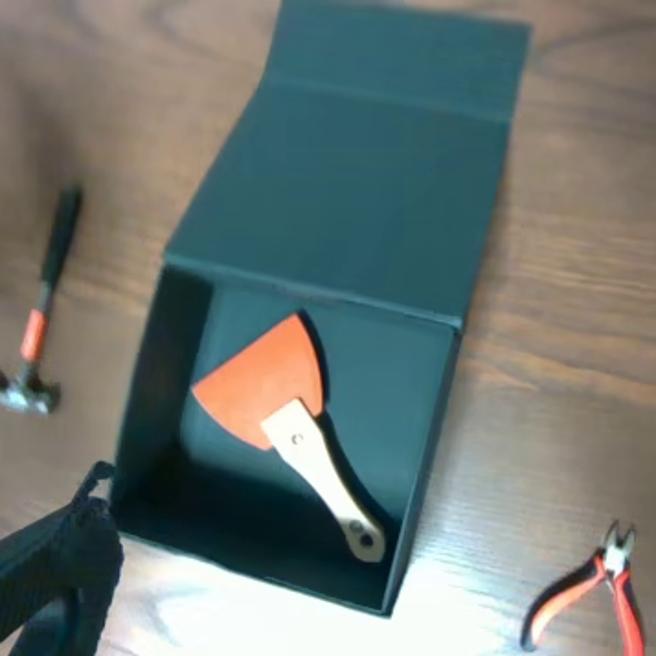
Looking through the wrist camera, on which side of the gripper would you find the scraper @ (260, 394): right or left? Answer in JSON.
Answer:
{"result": "left"}
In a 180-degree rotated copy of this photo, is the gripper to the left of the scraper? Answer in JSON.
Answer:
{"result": "yes"}
